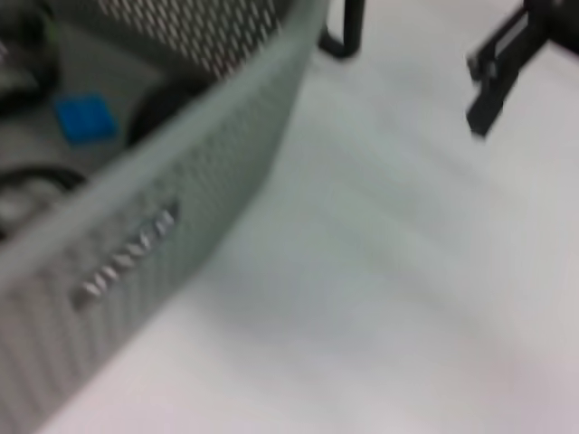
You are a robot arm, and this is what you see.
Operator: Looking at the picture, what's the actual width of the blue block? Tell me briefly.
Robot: Probably around 3.1cm.
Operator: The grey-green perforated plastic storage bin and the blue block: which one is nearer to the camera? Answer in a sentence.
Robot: The grey-green perforated plastic storage bin is closer to the camera.
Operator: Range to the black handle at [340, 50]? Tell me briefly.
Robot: Around 44.1cm.
